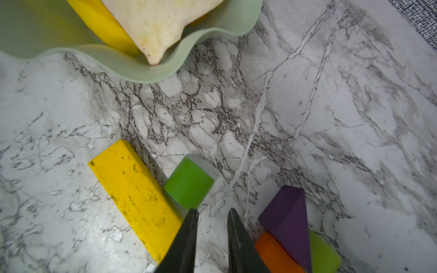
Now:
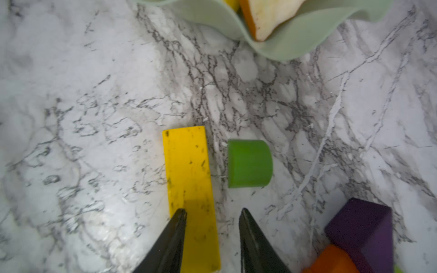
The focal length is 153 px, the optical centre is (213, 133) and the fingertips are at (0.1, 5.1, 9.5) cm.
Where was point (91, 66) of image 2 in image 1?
[25, 107]
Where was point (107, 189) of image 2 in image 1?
[45, 212]
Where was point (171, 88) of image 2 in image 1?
[100, 114]
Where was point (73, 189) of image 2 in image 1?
[13, 217]
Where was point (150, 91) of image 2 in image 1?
[81, 120]
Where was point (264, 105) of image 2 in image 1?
[190, 114]
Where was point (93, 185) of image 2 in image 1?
[32, 211]
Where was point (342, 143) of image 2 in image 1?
[270, 136]
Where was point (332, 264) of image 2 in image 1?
[261, 250]
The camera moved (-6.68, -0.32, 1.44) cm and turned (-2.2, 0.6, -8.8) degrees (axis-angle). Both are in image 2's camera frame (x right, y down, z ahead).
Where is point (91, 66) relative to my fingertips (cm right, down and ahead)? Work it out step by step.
Same point in image 1: (25, 107)
Lens distortion: small
Corrected for the turn = (25, 107) rotated by (2.2, -0.6, 8.8) degrees = (26, 71)
Shift in x = 26 − 91 = -65 px
Pixels from centre = 26 − 213 = -187 px
Depth = (focal length × move right − pixels from centre × move ahead) ÷ shift = (153 × (-6.68) − (-187) × 1.44) ÷ (-65) = (-1022.04 − (-269.28)) ÷ (-65) = -752.76 ÷ (-65) = 11.6 cm
Right of the camera ≈ -9.2 cm
Down from the camera ≈ -4.7 cm
Offset = (right, down, depth) − fingertips = (-9.2, -4.7, 11.6) − (0.1, 5.1, 9.5) = (-9.3, -9.8, 2.1) cm
Between the fingers? no
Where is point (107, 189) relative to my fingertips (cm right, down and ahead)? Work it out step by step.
Same point in image 1: (45, 212)
Lens distortion: small
Corrected for the turn = (45, 212) rotated by (2.2, -0.6, 8.8) degrees = (34, 179)
Shift in x = 34 − 107 = -73 px
Pixels from centre = 34 − 213 = -179 px
Depth = (focal length × move right − pixels from centre × move ahead) ÷ shift = (153 × (-6.68) − (-179) × 1.44) ÷ (-73) = (-1022.04 − (-257.76)) ÷ (-73) = -764.28 ÷ (-73) = 10.5 cm
Right of the camera ≈ -7.3 cm
Down from the camera ≈ 3.6 cm
Offset = (right, down, depth) − fingertips = (-7.3, 3.6, 10.5) − (0.1, 5.1, 9.5) = (-7.4, -1.5, 1.0) cm
Between the fingers? no
